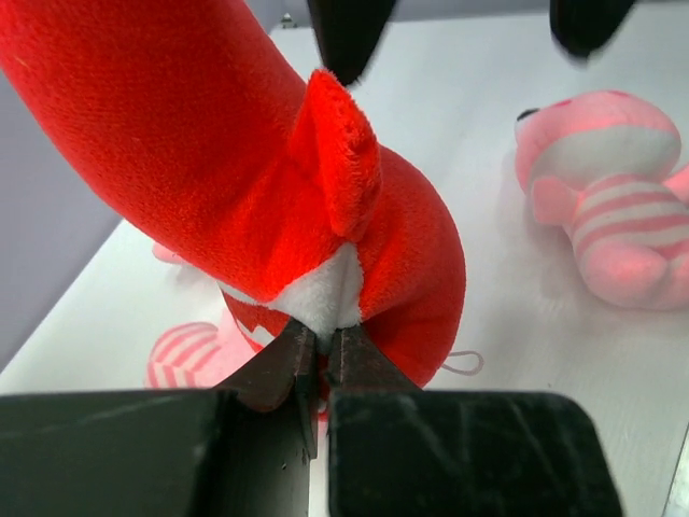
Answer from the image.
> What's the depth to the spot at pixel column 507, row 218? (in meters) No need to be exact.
0.38 m
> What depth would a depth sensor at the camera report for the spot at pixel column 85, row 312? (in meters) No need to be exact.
0.56 m
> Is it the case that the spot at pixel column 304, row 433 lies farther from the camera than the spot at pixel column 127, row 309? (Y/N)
N
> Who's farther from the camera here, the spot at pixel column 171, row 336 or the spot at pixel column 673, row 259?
the spot at pixel column 171, row 336
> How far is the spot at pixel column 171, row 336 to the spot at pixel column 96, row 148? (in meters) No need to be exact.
0.31 m
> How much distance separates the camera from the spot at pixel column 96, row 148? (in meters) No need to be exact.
0.10 m
